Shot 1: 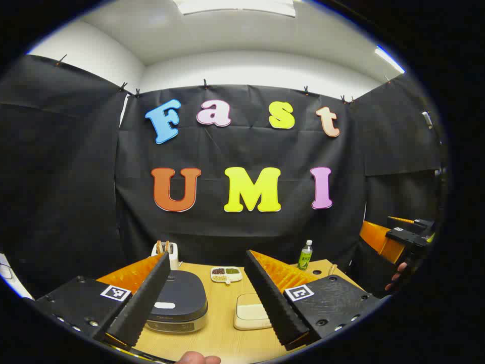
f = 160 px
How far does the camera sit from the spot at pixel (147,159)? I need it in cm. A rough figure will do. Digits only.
85
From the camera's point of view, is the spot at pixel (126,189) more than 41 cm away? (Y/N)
Y.
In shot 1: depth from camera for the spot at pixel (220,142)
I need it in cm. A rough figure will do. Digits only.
92
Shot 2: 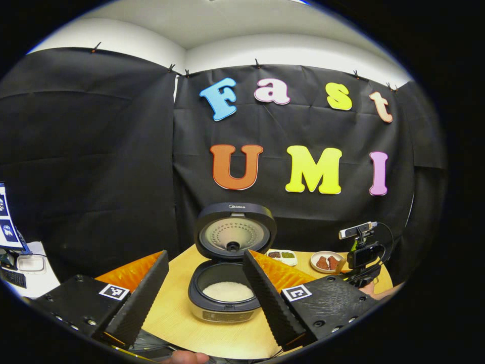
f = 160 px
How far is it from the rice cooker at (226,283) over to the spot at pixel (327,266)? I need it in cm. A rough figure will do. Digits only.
45
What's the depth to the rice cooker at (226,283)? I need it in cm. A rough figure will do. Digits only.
44
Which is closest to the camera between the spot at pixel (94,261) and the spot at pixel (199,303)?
spot at pixel (199,303)
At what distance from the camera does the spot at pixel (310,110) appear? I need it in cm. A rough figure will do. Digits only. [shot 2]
81
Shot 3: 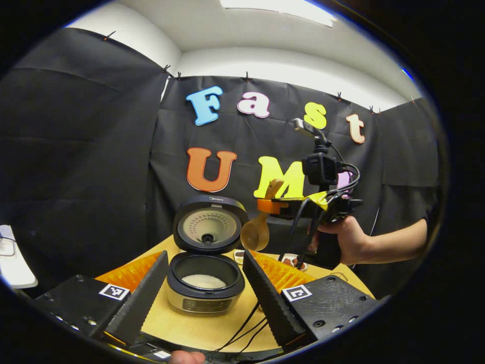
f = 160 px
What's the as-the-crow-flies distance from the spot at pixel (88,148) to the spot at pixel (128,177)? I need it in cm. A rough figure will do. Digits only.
32
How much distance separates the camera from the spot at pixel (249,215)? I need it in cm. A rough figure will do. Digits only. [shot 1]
91
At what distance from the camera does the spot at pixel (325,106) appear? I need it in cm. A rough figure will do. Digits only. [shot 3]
100
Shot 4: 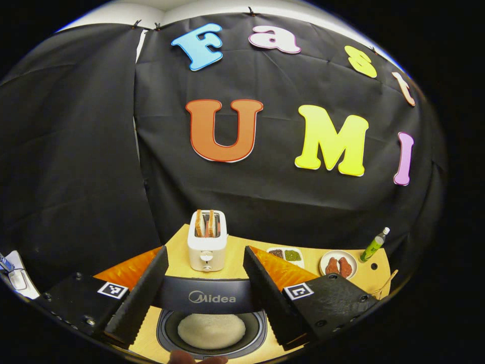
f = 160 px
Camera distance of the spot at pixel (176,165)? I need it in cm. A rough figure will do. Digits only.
66
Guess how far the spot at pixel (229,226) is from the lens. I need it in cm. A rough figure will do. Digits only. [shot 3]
46
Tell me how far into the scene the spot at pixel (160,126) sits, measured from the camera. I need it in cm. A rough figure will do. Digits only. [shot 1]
88
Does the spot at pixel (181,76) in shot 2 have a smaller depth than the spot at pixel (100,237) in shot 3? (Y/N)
N.
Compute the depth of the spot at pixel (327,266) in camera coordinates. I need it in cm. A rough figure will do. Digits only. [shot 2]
55
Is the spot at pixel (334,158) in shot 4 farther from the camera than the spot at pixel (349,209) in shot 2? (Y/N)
N.
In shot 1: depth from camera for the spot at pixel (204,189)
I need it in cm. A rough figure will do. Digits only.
89
